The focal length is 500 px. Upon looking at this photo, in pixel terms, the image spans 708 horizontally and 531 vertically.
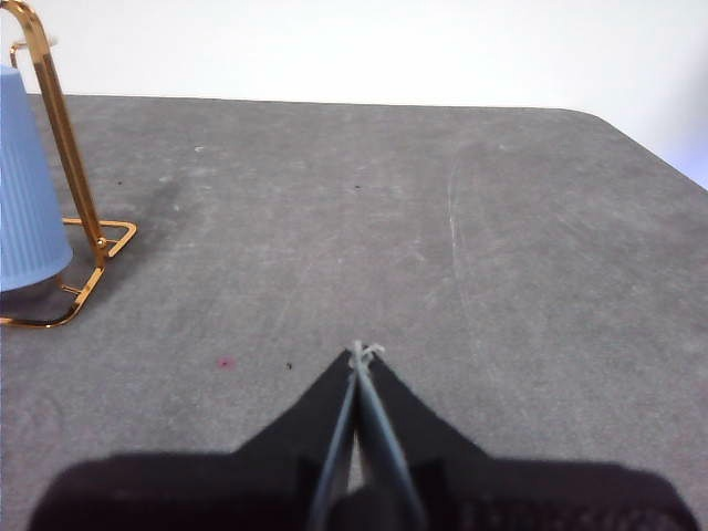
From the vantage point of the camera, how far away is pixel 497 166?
1.819 ft

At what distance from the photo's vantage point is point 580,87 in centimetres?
73.3

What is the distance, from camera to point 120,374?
0.275 meters

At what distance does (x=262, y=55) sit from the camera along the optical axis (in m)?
0.688

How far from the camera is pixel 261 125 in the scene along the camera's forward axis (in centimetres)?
62.9

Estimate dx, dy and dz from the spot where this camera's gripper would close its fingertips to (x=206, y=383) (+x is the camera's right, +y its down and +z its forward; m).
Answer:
(-0.085, 0.039, 0.139)

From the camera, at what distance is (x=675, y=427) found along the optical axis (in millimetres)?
266

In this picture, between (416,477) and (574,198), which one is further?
(574,198)

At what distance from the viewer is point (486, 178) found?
526 mm

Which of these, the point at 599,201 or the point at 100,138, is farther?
the point at 100,138

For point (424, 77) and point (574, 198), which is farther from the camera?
point (424, 77)

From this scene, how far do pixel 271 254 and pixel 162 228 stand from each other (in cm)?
9.8

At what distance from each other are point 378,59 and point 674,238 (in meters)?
0.448

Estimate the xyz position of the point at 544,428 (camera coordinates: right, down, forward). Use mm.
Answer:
(95, 86, 261)

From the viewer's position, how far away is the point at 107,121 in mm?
607

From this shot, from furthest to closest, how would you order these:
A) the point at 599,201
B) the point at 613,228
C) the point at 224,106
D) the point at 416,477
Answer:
1. the point at 224,106
2. the point at 599,201
3. the point at 613,228
4. the point at 416,477

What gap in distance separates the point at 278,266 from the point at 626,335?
9.55 inches

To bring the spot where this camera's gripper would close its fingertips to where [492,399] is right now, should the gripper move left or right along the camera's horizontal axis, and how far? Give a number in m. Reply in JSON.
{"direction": "right", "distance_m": 0.072}

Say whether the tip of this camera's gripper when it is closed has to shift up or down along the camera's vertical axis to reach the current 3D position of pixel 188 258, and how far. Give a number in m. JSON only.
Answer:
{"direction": "up", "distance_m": 0.030}

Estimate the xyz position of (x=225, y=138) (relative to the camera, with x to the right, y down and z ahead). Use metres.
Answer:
(-0.159, -0.145, 0.579)

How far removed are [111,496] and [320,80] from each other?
719 mm

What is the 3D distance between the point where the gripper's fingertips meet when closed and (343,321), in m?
0.190

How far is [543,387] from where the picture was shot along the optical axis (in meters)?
0.285

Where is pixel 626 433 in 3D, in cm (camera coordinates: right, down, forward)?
(13.8, 8.8, 26.2)

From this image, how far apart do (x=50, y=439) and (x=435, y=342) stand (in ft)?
0.690

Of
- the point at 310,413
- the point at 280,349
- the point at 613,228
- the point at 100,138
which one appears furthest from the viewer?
the point at 100,138

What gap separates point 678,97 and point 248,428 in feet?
2.614
